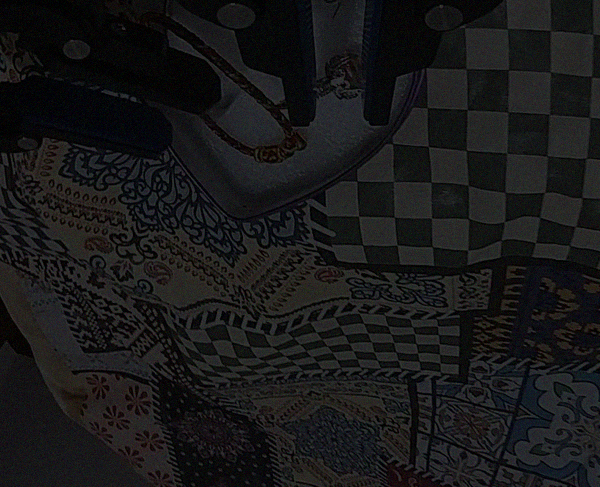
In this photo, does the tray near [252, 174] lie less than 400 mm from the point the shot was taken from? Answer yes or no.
Yes.

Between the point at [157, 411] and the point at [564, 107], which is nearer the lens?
The point at [564, 107].

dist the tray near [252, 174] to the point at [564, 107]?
117 mm.

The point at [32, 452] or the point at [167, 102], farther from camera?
The point at [32, 452].

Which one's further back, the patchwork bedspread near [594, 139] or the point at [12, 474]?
The point at [12, 474].

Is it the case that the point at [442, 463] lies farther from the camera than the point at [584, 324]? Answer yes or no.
Yes.

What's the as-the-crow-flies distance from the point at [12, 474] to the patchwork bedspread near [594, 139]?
2052 mm.

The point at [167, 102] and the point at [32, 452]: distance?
1962 mm.

